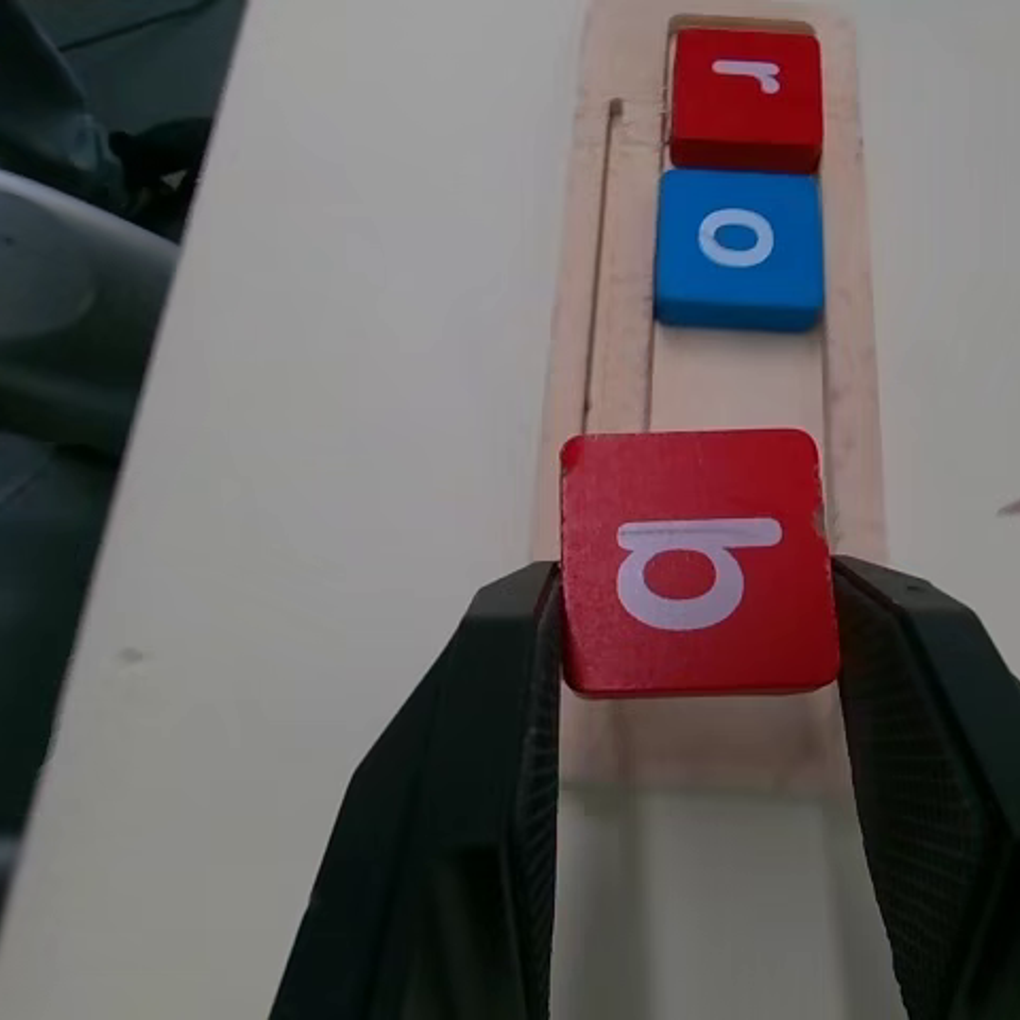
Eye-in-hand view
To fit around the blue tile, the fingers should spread 3 centimetres.
